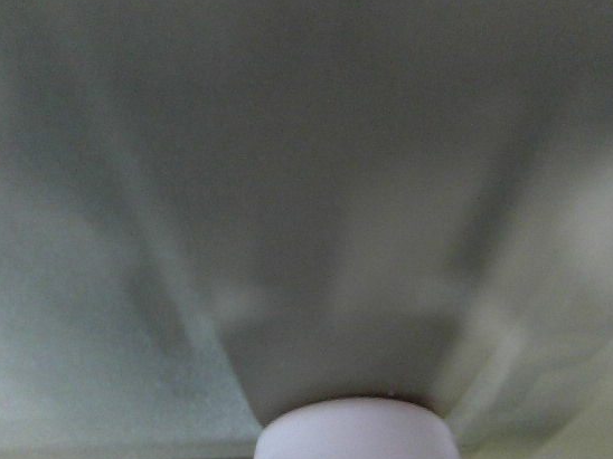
[INFO] pixel [122, 46] distance from lens: 6 cm.
[INFO] pixel [116, 235] vs pixel [478, 365] nearer camera: Pixel [116, 235].
[INFO] pixel [397, 168] distance from lens: 8 cm.
[INFO] estimated depth of pixel [258, 49]: 6 cm.
[INFO] pixel [588, 139] distance from viewpoint: 7 cm.
[INFO] distance from camera to pixel [576, 70]: 7 cm.
[INFO] pixel [116, 235] to pixel [122, 46] straight line: 4 cm.
[INFO] Euclidean pixel [397, 168]–pixel [588, 139]: 3 cm.
